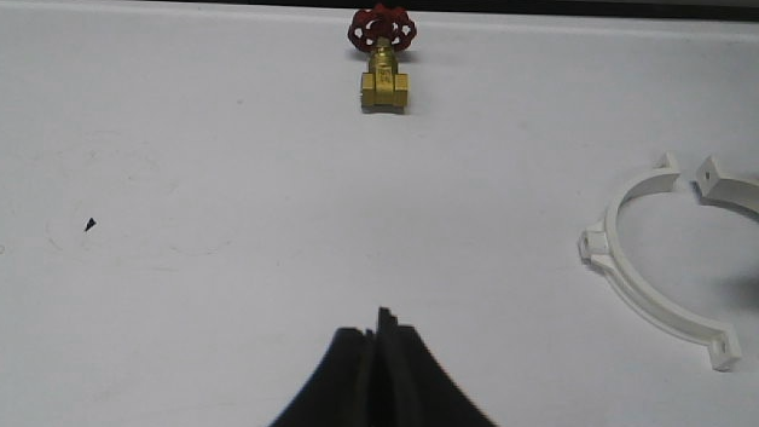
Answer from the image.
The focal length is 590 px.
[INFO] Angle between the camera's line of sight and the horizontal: 53 deg
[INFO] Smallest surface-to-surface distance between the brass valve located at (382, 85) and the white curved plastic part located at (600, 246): 16cm
